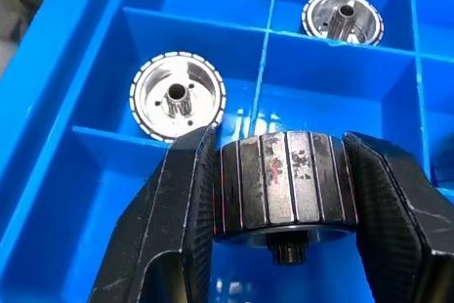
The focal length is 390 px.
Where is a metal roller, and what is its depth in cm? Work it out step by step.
Location: (283, 196)
Opposite edges: (281, 132), (288, 264)
Size in the image = sqrt((288 - 281)^2 + (264 - 132)^2) = 132 px
Physical size: about 3.0 cm
Depth = focal length * physical size / size in the image = 390 * 3.0 / 132 = 8.9 cm
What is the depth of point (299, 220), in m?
0.079
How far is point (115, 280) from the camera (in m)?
0.057
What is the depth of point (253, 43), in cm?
14.5
